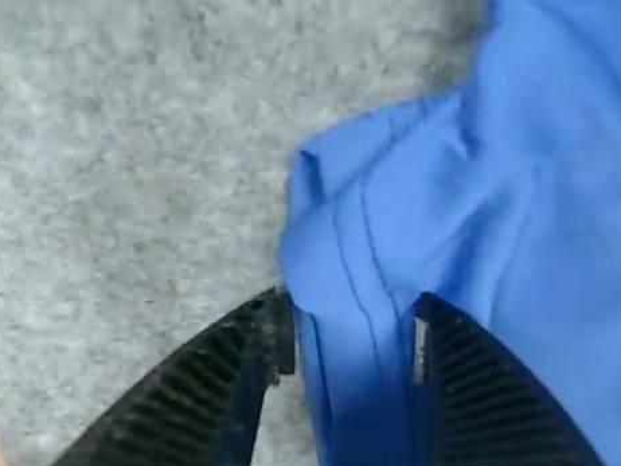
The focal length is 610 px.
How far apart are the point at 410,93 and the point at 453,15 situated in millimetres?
13

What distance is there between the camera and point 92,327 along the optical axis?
0.127 meters

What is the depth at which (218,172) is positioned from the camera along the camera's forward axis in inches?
4.24

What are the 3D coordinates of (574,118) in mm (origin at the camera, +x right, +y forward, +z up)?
(42, 97, 18)

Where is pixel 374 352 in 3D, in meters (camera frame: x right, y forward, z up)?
(0.012, 0.114, -0.022)

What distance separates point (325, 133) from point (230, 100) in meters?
0.017

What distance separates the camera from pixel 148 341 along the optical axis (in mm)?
128

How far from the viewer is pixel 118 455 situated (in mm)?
88

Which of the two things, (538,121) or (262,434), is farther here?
(262,434)

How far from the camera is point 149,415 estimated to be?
0.095 meters

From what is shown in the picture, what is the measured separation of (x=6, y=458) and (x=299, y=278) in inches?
3.68

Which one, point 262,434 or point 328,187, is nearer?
point 328,187

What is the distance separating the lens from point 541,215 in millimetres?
105

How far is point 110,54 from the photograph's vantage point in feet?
0.327

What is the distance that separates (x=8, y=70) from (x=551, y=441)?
0.102 metres

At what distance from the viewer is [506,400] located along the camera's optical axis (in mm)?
94

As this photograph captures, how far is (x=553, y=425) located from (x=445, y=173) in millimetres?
42

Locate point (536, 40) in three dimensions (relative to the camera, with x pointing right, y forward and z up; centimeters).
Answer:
(3.4, 9.1, 2.9)

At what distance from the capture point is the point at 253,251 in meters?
0.115

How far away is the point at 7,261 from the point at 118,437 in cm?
5.0

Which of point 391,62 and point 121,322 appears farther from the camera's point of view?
point 121,322
